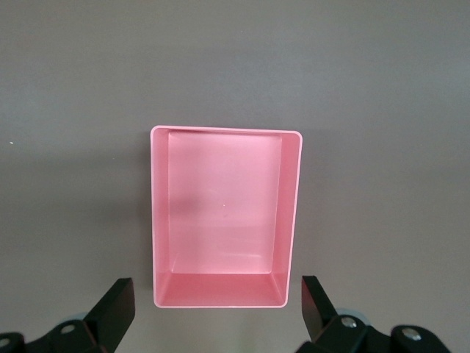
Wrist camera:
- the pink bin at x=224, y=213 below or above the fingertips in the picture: above
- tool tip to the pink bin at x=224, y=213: 16 inches
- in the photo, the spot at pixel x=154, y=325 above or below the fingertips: below
